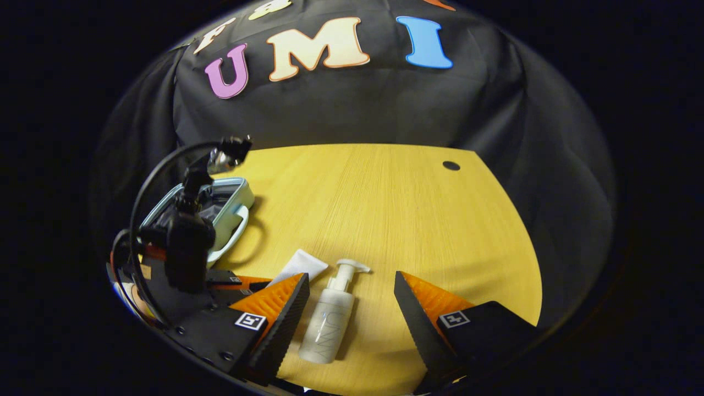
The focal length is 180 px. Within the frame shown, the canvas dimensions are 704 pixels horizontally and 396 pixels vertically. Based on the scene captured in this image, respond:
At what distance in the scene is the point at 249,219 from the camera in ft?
1.180

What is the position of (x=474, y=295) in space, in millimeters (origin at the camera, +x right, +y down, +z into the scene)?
(197, 170, 196)

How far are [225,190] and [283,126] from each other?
0.414 m

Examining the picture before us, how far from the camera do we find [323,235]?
1.026 ft

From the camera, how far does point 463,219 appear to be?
325 mm

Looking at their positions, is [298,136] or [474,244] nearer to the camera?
[474,244]

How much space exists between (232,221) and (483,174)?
702 millimetres

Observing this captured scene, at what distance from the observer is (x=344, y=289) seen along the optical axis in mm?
209

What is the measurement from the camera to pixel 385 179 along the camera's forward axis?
0.444 m

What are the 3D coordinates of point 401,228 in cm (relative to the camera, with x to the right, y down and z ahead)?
(9.0, 5.4, 31.0)

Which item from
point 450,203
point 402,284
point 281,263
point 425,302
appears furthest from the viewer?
point 450,203

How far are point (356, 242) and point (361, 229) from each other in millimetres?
35

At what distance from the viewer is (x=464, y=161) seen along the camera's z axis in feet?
1.690

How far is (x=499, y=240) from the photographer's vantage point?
0.900ft

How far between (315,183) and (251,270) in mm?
285

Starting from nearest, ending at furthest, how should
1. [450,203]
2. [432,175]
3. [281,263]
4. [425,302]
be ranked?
[425,302] → [281,263] → [450,203] → [432,175]

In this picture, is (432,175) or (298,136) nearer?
(432,175)

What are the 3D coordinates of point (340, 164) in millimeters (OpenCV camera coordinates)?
(-35, -133, 527)

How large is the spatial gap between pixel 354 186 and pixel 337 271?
9.54 inches

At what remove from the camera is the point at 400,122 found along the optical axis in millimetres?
575

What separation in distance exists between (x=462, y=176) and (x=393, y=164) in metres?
0.215

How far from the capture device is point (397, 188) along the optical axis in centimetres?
40.8

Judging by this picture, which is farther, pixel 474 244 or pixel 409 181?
pixel 409 181
